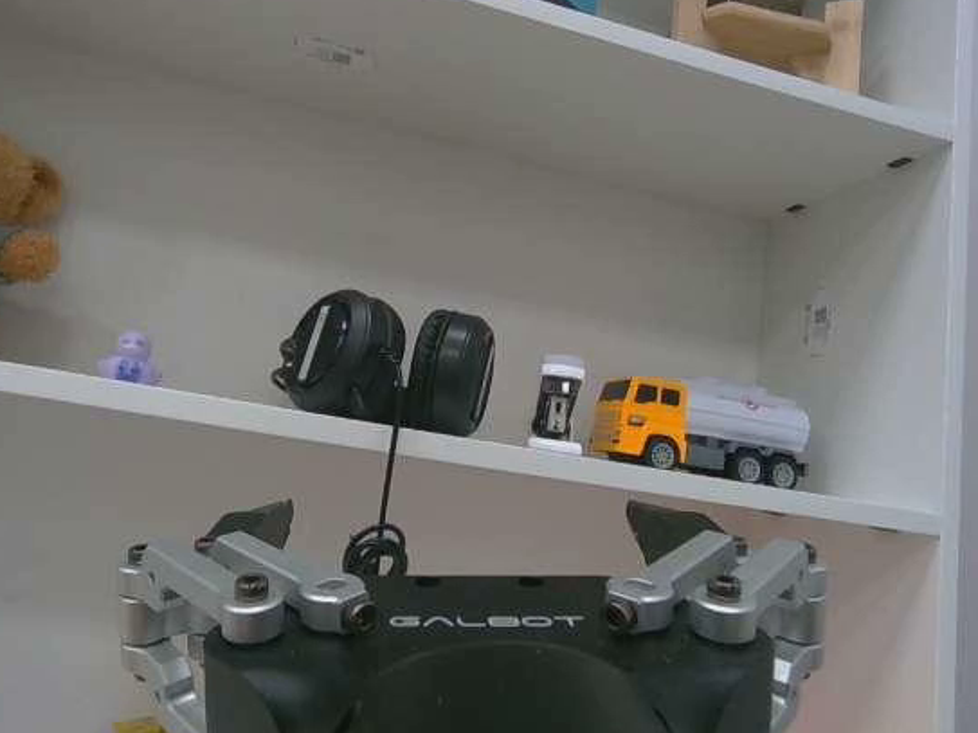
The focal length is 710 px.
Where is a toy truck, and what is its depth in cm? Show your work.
Pixel: (742, 433)
Endpoints: (597, 409), (805, 442)
Size in pixels = sqrt((805 - 597)^2 + (442 - 409)^2) = 211 px
Actual size: about 19.9 cm
Distance = focal length * actual size / size in pixels = 710 * 19.9 / 211 = 67.0 cm
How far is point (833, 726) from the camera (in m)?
0.632
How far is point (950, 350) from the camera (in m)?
0.595
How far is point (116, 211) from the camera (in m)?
0.684
